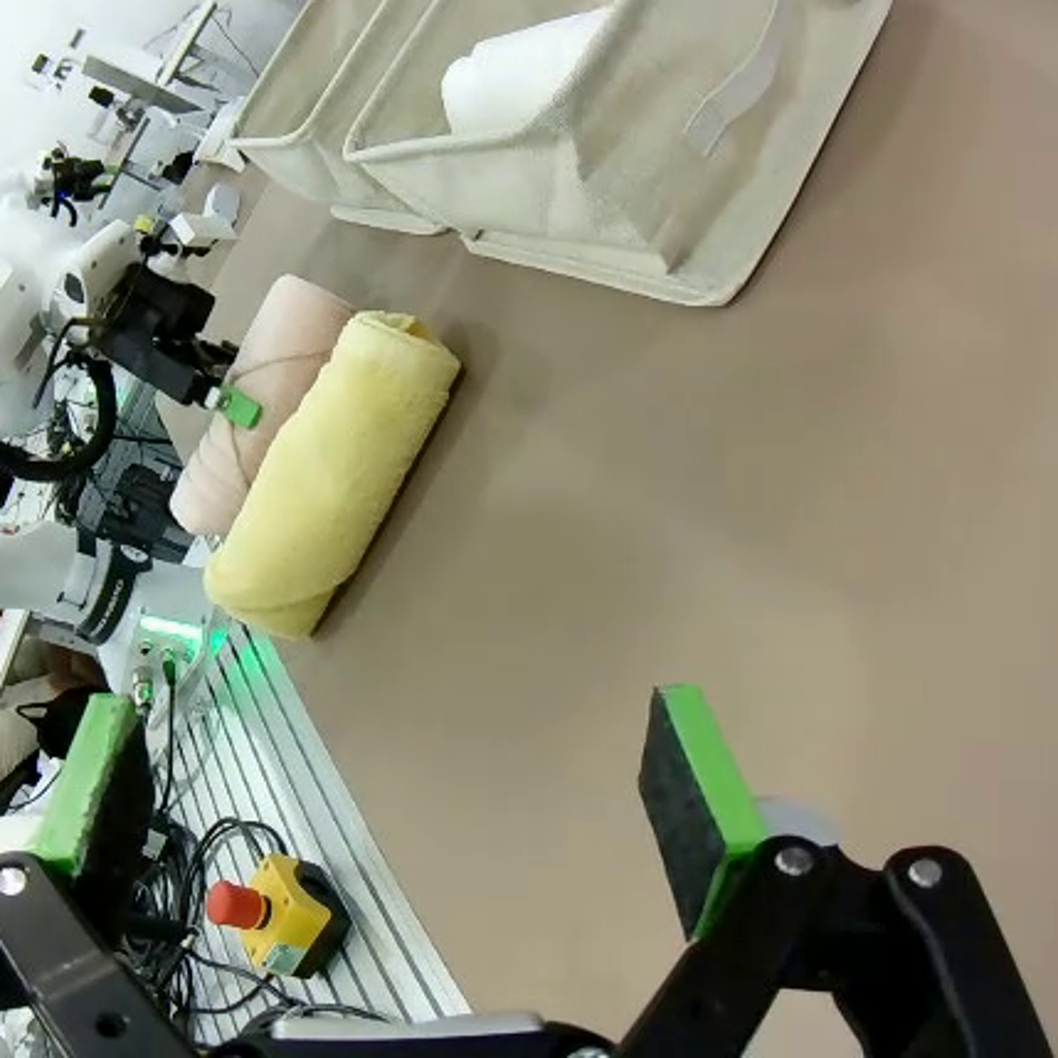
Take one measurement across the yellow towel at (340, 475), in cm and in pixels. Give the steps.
Actual span ≈ 8.4 cm
Endpoints: (274, 439), (388, 502)
Span in the image = sqrt((388 - 274)^2 + (502 - 439)^2) = 130 px
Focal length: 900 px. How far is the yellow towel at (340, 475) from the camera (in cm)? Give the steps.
Distance = focal length * actual span / span in the image = 900 * 8.4 / 130 = 58.2 cm
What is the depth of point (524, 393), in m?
0.507
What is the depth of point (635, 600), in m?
0.382
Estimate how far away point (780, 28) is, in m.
0.358
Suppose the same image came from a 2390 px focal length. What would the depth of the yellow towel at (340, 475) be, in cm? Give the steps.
Distance = focal length * actual span / span in the image = 2390 * 8.4 / 130 = 154.4 cm
